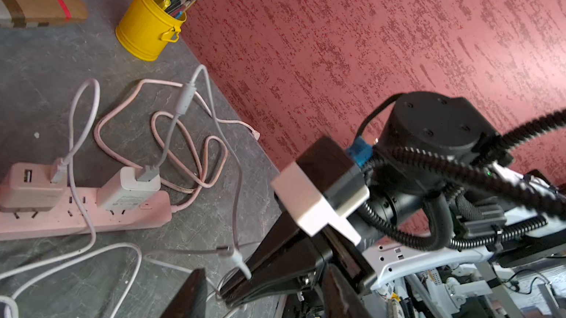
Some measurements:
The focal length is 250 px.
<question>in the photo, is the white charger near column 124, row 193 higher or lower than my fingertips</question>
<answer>higher</answer>
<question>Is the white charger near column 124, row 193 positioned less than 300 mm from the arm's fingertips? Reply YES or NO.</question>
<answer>YES</answer>
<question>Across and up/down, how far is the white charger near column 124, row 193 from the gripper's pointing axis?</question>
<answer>left: 154 mm, down: 85 mm</answer>
